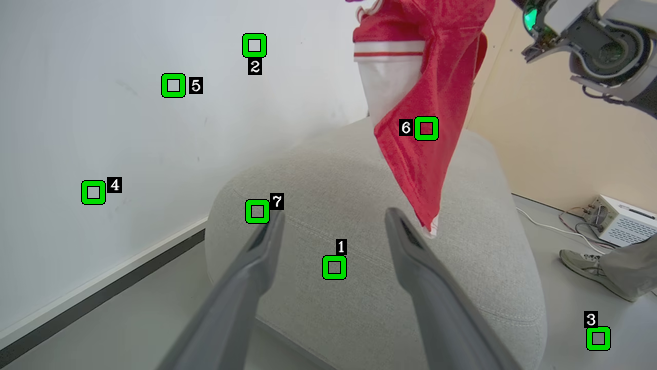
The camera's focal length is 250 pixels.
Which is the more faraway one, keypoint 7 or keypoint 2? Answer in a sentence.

Ranking keypoint 7 and keypoint 2 by depth, the farther comes out as keypoint 2.

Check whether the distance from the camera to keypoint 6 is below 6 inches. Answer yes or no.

no

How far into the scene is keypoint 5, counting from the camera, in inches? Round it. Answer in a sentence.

The picture puts keypoint 5 at a depth of 20 inches.

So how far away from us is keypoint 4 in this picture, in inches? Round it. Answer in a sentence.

Keypoint 4 sits 18 inches from the camera.

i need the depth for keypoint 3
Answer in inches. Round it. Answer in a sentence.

The camera sees keypoint 3 at a depth of 27 inches.

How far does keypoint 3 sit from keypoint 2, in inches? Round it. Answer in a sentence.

From keypoint 2 to keypoint 3 it is 51 inches.

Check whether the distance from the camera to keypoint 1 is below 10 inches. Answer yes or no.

no

